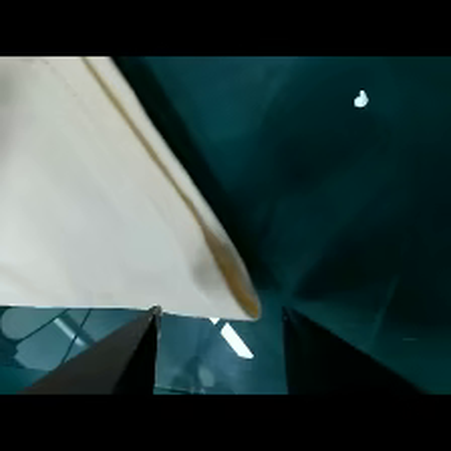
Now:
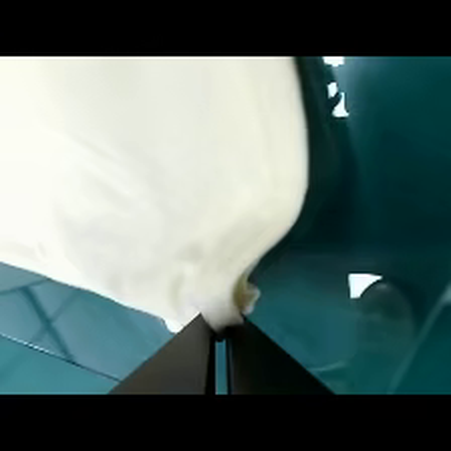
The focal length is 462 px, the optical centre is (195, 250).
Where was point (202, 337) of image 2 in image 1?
on the gripper
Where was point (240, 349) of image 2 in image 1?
on the gripper
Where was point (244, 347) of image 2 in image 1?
on the gripper
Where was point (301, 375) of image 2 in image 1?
on the gripper
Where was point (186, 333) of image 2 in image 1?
on the gripper
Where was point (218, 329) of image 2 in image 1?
on the gripper
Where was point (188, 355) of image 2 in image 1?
on the gripper
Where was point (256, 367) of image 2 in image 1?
on the gripper
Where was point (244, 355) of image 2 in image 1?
on the gripper
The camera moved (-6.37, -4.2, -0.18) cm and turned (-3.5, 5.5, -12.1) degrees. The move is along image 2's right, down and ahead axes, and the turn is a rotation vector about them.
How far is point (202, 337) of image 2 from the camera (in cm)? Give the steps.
In image 1: it moves with the camera, so can't triangulate
Estimated depth ≈ 13.6 cm
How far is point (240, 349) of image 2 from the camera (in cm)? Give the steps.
In image 1: it moves with the camera, so can't triangulate
Estimated depth ≈ 12.8 cm
